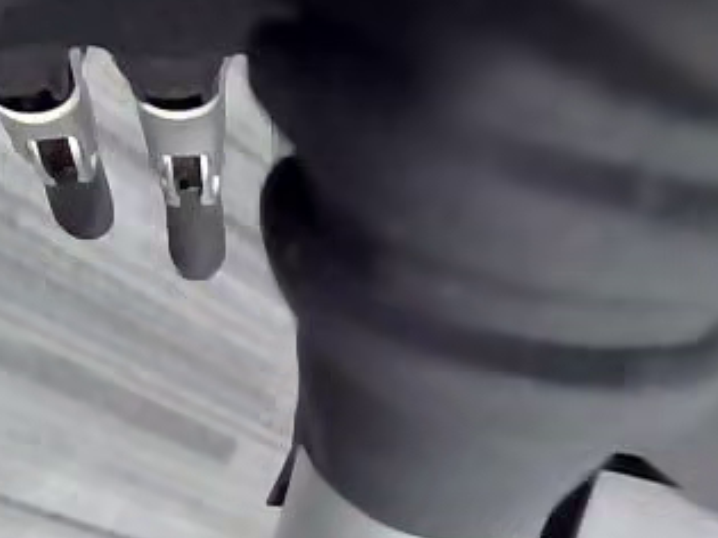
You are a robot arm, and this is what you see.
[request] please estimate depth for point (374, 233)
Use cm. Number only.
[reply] 6.4
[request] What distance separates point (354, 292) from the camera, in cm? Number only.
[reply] 6.8
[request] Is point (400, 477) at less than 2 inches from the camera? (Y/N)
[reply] N.
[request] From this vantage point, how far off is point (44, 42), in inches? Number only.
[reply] 3.7
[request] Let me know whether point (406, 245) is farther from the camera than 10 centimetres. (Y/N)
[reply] N.
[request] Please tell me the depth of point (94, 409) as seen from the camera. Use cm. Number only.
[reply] 61.5
